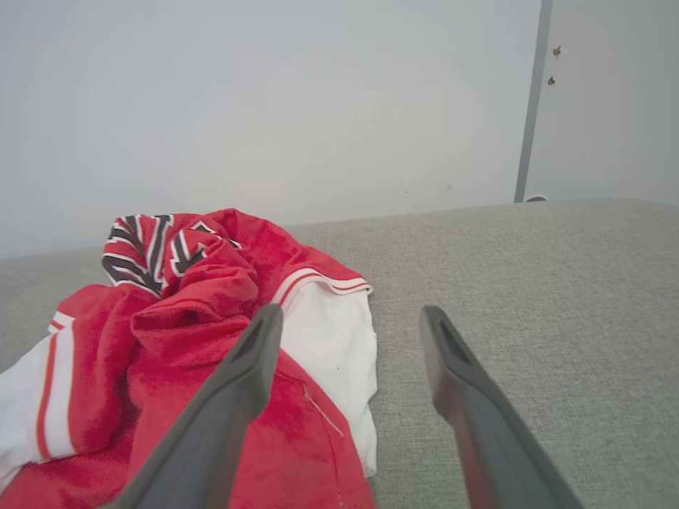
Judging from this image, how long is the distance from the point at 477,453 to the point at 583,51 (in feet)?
1.976

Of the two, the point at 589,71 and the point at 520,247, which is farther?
the point at 589,71

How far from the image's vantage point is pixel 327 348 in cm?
19.1

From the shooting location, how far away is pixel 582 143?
1.753 ft

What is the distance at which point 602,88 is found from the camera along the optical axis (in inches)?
19.32

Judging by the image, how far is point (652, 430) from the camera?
6.00 inches

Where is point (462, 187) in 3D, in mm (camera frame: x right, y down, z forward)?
(190, -103, 533)

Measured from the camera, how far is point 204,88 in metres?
0.472

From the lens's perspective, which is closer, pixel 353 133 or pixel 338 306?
pixel 338 306

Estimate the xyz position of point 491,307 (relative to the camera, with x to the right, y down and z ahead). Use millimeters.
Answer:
(101, 35, 229)

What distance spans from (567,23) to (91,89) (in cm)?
65.7

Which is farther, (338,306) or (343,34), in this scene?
(343,34)

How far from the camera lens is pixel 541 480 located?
0.056 m

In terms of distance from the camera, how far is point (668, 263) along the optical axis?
253 millimetres

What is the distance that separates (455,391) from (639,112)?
656 mm

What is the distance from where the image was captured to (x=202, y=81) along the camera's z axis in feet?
1.533

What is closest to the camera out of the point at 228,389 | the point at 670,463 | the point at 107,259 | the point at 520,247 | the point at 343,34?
the point at 228,389

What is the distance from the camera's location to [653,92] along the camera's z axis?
19.29 inches

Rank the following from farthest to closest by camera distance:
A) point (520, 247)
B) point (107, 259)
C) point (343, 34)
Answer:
point (343, 34), point (520, 247), point (107, 259)

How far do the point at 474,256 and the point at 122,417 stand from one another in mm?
255

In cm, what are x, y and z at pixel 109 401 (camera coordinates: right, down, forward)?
(-11.1, 7.1, 16.7)

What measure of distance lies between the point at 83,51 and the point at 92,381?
0.485 m

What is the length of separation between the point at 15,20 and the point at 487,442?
67.2cm
